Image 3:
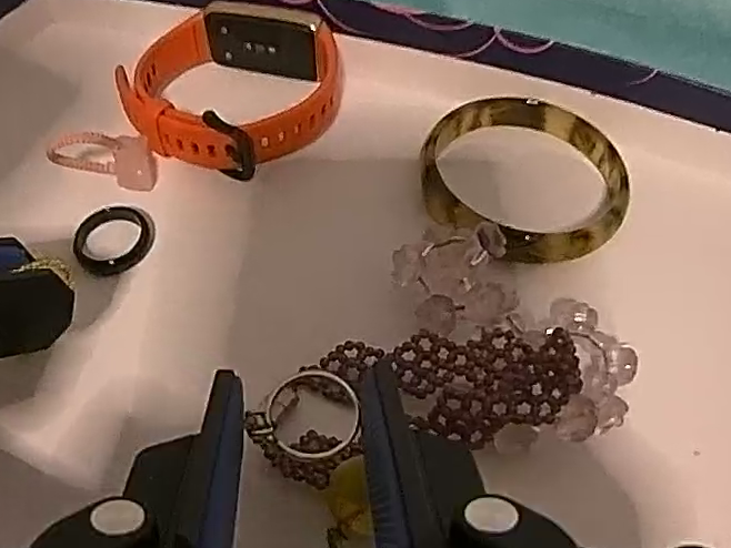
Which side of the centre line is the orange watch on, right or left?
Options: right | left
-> left
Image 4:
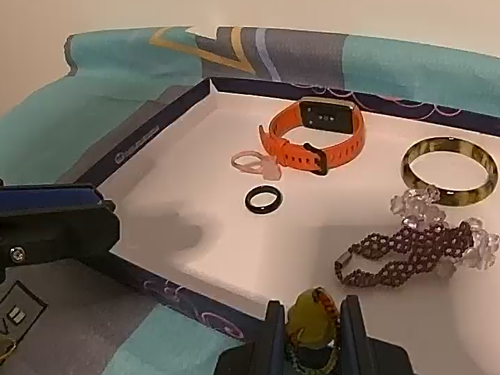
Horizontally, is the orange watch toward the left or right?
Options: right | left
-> right
